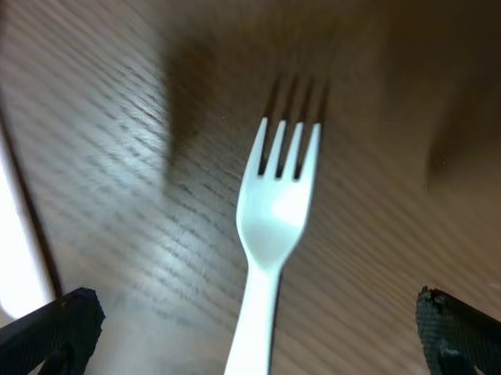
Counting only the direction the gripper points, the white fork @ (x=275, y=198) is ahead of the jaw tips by 0.035 metres.
